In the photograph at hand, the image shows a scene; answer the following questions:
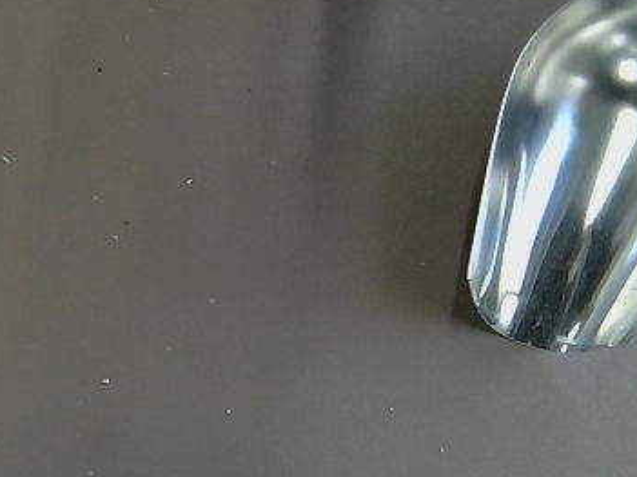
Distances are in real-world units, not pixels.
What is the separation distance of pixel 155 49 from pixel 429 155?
0.134 metres

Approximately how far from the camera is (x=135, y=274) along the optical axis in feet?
1.207

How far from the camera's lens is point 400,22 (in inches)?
15.53

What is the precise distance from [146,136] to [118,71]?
0.112ft

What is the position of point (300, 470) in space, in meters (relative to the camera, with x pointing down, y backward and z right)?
(0.099, -0.354, -0.008)

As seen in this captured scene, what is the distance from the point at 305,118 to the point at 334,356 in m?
0.108

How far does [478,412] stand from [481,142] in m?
0.119

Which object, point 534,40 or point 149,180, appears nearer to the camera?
point 534,40

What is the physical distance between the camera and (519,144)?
1.166 ft

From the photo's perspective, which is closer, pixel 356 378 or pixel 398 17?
pixel 356 378

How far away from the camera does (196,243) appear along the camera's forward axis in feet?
1.218

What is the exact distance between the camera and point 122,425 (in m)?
0.355

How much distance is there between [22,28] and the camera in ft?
1.273

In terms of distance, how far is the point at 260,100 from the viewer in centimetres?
38.5

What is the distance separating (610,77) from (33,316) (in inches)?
10.49

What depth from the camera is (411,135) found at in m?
0.385

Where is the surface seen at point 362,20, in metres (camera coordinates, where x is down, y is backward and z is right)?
(-0.099, -0.394, 0.019)

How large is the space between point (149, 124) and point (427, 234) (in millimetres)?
134

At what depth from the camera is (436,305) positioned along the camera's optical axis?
37.0cm

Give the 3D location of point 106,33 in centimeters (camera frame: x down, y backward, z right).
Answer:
(-9.6, -38.9, -9.9)

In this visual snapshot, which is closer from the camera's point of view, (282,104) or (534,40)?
(534,40)
